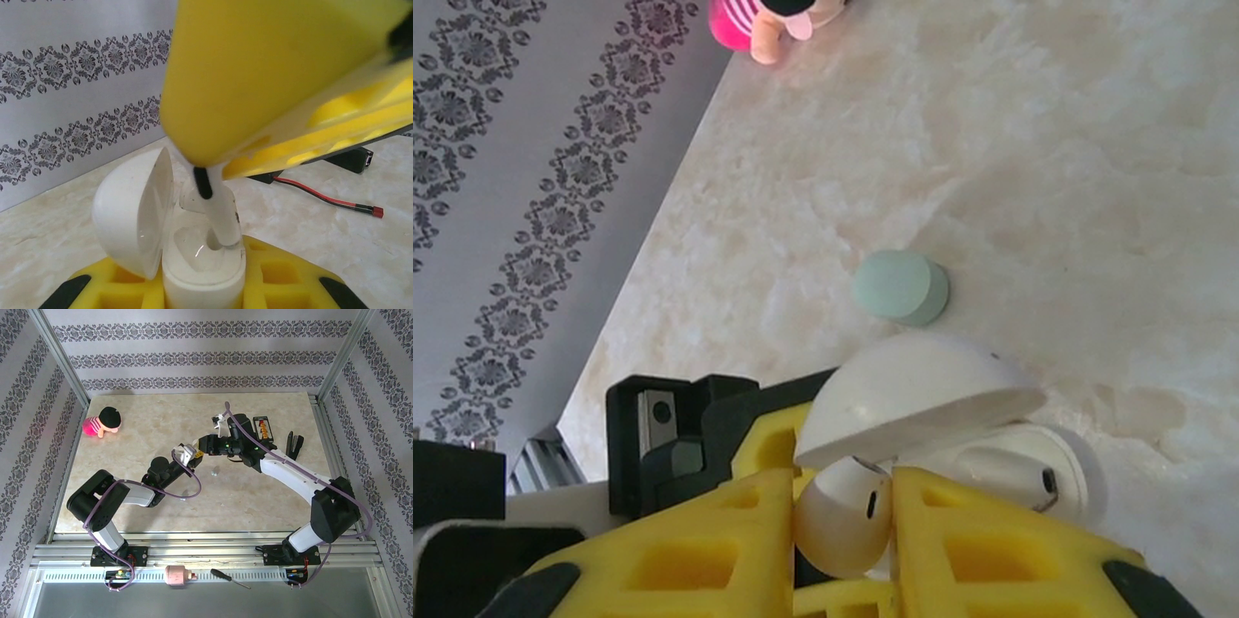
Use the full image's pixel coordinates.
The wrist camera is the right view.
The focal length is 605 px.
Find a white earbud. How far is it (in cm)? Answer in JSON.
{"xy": [845, 511], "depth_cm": 8.6}
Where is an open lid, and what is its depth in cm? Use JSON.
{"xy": [914, 389], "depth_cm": 9.8}
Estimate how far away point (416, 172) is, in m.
0.547
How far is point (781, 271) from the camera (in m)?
0.466
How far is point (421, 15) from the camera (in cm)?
51.8
